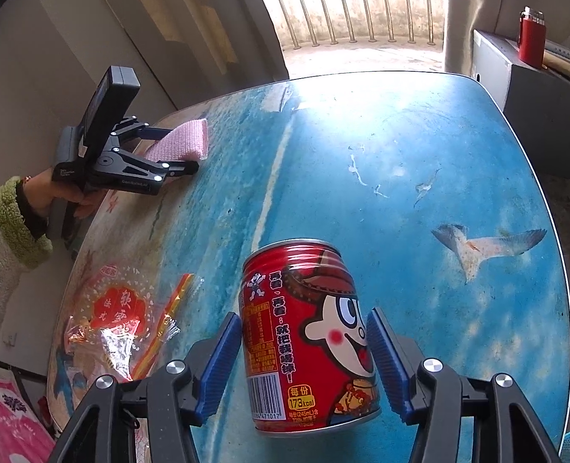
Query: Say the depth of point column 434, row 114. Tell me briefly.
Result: Point column 434, row 114 sits about 238 millimetres away.
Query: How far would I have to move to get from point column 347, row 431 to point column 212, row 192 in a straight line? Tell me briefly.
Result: Estimated: 252 millimetres.
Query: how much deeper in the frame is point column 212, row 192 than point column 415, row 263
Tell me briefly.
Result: 107 millimetres.
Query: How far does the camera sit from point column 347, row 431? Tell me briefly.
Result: 123 millimetres.
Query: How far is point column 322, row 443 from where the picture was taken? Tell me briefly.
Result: 123 millimetres from the camera.
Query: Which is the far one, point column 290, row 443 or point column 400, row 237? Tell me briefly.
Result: Looks like point column 400, row 237.
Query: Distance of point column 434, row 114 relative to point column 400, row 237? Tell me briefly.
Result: Best guess: 171 millimetres.
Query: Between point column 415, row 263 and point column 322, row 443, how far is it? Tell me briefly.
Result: That's roughly 138 millimetres.
